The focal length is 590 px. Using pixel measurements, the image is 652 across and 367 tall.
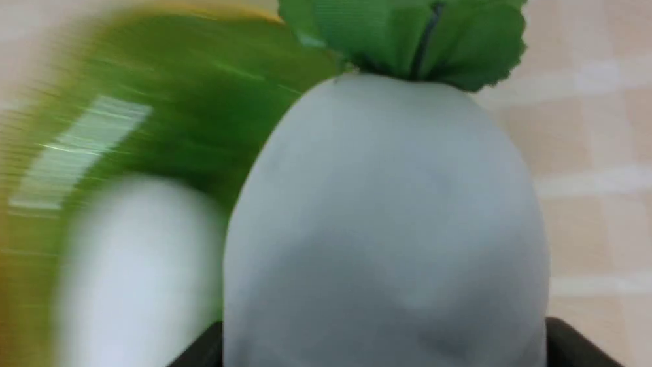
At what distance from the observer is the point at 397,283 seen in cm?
8.9

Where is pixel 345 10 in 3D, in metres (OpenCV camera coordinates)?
(0.003, -0.029, 0.100)

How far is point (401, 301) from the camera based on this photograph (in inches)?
3.50

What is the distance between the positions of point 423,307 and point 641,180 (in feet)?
0.56

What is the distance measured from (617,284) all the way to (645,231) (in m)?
0.02

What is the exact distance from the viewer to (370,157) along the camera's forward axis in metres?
0.09

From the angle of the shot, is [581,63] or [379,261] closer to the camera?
[379,261]

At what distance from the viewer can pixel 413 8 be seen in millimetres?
97

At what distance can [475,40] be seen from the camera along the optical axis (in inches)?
4.01

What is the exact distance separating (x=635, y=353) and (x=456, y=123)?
0.18m

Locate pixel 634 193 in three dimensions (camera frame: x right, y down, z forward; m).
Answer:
(0.119, 0.004, 0.224)

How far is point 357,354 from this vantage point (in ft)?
0.29

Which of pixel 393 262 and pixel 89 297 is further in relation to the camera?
pixel 89 297

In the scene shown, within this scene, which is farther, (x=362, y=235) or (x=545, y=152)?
(x=545, y=152)

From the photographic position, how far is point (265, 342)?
93 mm

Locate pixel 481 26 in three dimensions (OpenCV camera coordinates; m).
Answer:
(0.026, -0.027, 0.101)

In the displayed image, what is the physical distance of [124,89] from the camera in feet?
0.92

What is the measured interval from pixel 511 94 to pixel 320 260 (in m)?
0.17

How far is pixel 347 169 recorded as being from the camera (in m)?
0.09

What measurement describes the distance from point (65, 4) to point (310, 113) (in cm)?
24.1
